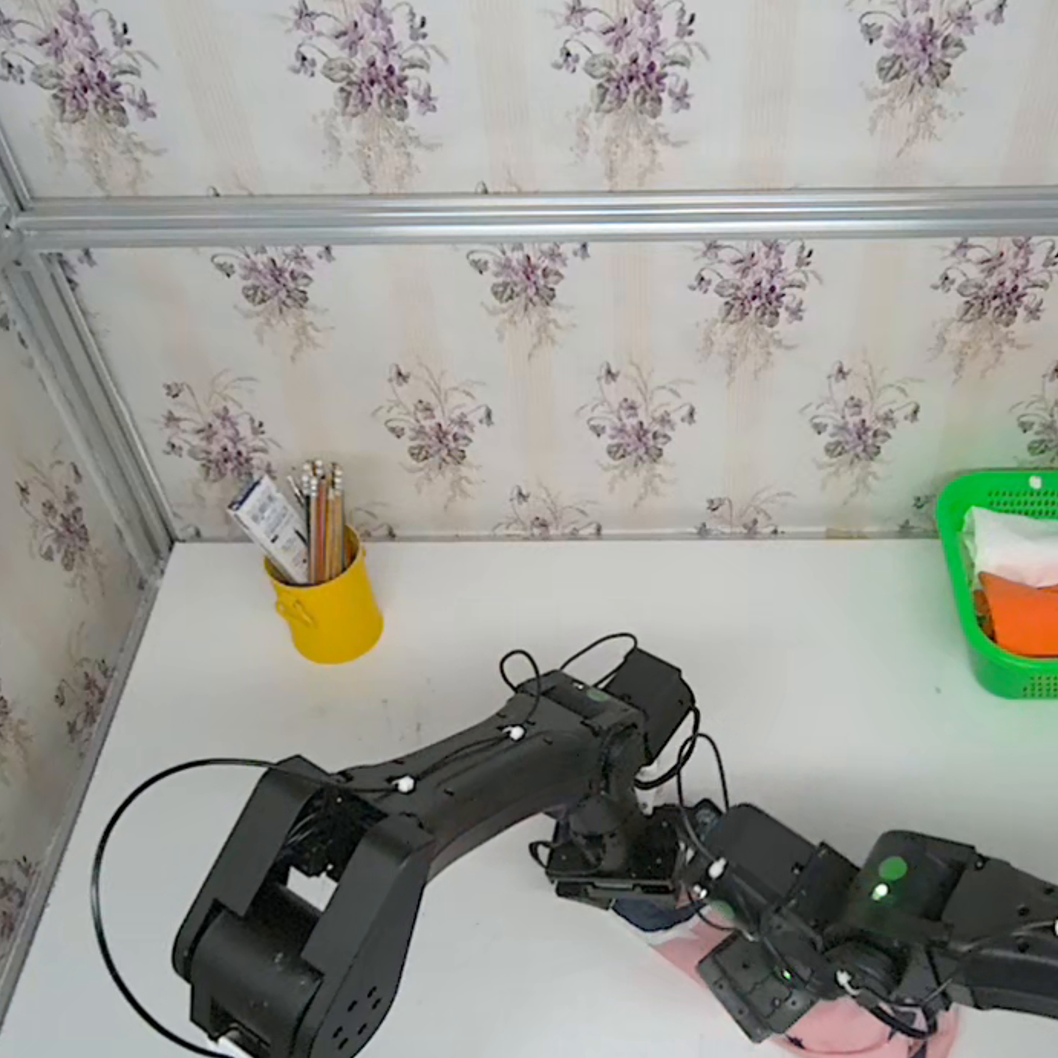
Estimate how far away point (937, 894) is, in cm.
56.6
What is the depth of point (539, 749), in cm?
64.6
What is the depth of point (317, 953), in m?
0.512
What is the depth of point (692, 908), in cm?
63.5
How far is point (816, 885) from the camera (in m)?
0.631
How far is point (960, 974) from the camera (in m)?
0.531
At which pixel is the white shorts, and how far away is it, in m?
(1040, 555), 1.124 m
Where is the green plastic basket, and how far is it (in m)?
(1020, 675), 1.038 m
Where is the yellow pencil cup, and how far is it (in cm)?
(337, 620), 106.2 cm
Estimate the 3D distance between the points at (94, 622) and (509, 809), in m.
0.706
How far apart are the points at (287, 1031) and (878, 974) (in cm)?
28.4
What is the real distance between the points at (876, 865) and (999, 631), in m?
0.506
